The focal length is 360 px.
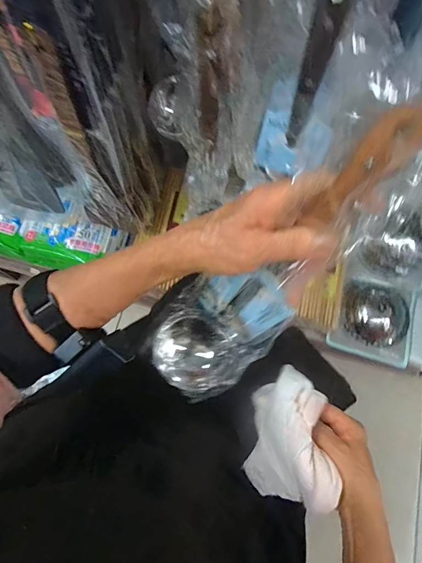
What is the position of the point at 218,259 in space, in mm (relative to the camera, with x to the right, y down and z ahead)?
(6, -16, 256)

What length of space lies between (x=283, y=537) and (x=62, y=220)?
0.630 m

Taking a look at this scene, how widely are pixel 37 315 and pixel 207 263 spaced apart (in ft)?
0.492

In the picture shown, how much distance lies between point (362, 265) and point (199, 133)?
0.500 meters

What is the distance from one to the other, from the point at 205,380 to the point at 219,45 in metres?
0.332

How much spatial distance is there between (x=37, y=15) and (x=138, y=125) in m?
0.236

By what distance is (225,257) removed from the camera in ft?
0.828

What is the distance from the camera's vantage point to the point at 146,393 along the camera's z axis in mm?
492

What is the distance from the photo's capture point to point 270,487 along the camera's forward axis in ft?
1.325

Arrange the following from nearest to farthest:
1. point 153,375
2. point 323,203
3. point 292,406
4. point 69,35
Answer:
point 323,203
point 69,35
point 292,406
point 153,375

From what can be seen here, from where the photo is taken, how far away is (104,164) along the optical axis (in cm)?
48.5

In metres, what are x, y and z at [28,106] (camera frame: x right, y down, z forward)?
(-0.201, -0.193, 0.393)

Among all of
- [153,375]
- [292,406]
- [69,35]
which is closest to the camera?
[69,35]

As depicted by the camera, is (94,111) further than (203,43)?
Yes

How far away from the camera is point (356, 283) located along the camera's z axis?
0.755m

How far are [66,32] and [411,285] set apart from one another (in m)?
0.763

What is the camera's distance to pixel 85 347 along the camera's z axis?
0.297m

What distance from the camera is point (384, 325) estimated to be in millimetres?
726

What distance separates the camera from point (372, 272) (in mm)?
795

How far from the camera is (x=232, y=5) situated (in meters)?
0.294

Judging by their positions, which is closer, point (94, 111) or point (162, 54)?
point (94, 111)

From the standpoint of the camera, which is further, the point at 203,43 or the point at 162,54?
the point at 162,54

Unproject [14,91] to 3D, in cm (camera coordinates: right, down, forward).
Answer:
(-20.8, -20.1, 37.8)
